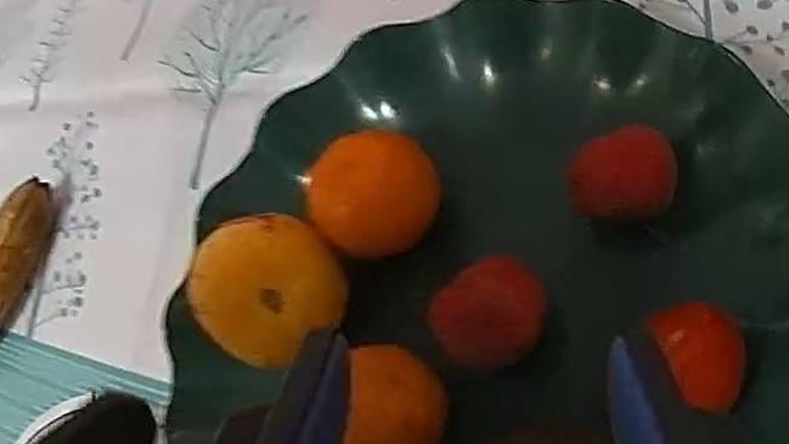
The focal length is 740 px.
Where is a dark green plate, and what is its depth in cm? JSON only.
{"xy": [506, 82], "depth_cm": 26.8}
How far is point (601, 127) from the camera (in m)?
0.251
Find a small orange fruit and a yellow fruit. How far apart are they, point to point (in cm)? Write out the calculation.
Small orange fruit: at (370, 186), depth ≈ 24.2 cm
Yellow fruit: at (263, 285), depth ≈ 22.7 cm
Gap across the image ≈ 4.5 cm
Depth gap = 24.2 - 22.7 = 1.5 cm
Straight-line distance = sqrt(gap across the image^2 + depth gap^2) = sqrt(4.5^2 + 1.5^2) = 4.7 cm
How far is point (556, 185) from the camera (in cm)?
25.2
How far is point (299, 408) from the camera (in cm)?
9.5
